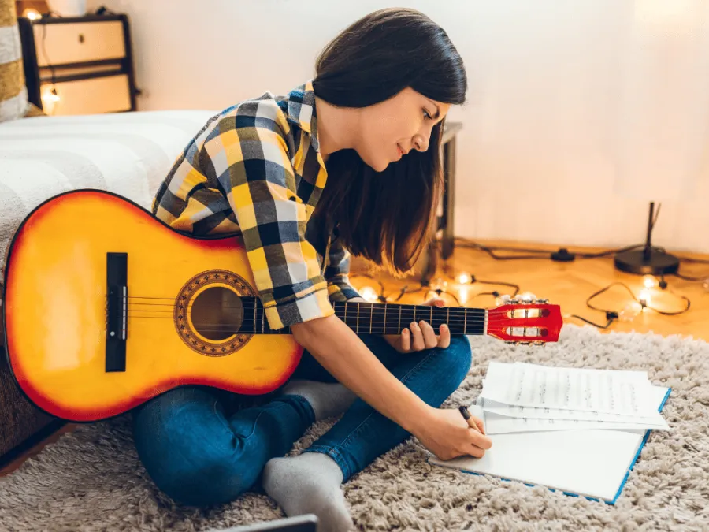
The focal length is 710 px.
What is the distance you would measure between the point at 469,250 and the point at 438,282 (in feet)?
1.20

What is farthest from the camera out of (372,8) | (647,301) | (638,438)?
(372,8)

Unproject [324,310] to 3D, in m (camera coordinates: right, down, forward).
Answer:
(-0.04, 0.06, 0.97)

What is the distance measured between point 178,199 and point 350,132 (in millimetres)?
283

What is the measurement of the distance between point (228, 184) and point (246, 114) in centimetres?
11

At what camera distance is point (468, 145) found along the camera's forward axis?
2316 mm

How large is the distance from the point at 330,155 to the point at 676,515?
0.74 m

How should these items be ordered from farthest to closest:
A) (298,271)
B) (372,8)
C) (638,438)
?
(372,8) → (638,438) → (298,271)

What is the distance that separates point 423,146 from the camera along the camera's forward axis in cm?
106

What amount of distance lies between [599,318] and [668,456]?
66 centimetres

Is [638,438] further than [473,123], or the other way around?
[473,123]

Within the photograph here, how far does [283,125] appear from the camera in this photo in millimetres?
1004

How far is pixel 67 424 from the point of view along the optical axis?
1.30 meters

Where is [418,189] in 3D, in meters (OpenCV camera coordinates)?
(0.11, -0.13, 1.21)

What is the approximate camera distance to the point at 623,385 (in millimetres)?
1308

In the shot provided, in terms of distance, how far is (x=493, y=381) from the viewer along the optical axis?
1329 mm

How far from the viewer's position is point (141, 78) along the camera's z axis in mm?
2648

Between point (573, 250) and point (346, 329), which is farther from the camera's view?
point (573, 250)

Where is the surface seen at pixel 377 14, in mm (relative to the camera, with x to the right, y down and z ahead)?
(33, -354, 997)

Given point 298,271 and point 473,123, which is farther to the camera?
point 473,123

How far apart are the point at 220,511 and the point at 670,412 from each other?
78 cm

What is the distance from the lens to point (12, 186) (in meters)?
1.08

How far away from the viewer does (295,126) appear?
1.03 m
